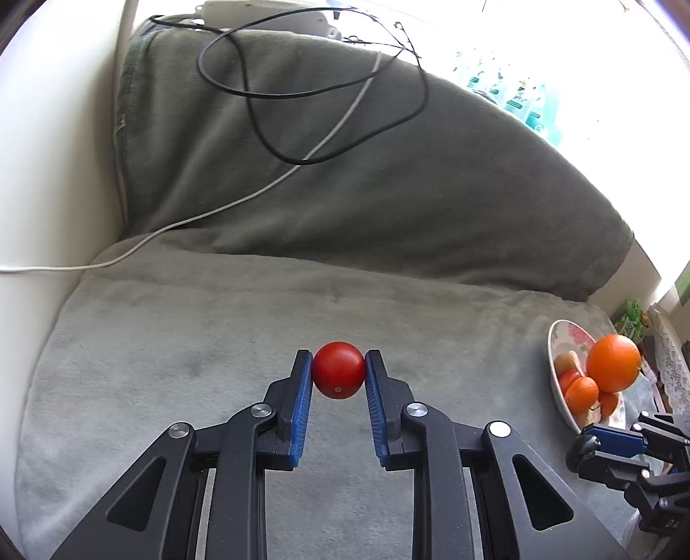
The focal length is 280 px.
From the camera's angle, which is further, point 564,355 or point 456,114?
point 564,355

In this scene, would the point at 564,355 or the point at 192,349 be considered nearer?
the point at 192,349

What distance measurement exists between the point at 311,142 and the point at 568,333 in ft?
1.191

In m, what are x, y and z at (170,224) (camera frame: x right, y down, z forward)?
(-0.174, -0.057, 0.230)

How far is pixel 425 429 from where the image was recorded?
6.9 centimetres

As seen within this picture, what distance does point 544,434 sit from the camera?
172 mm

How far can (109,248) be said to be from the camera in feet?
0.601

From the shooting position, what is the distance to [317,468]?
129 millimetres

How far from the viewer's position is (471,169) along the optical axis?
0.234m

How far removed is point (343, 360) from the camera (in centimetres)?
11.1

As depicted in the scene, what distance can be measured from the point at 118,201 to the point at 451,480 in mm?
330

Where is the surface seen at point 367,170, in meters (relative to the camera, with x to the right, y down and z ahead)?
(0.020, -0.097, 0.230)

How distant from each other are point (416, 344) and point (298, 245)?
14.1 cm

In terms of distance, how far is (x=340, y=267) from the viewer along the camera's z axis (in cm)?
25.5

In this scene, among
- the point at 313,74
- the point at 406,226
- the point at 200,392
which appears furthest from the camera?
the point at 406,226

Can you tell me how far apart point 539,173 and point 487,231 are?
0.328ft

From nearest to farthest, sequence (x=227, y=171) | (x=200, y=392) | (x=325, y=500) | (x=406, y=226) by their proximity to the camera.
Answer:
(x=325, y=500), (x=200, y=392), (x=227, y=171), (x=406, y=226)

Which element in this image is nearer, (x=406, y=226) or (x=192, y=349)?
(x=192, y=349)

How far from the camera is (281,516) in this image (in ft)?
0.334

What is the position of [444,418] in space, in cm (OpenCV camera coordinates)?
(3.1, 4.3, 7.3)

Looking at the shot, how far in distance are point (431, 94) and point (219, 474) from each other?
0.268m

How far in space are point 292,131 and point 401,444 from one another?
0.730ft

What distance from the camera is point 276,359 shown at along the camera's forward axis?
0.563ft
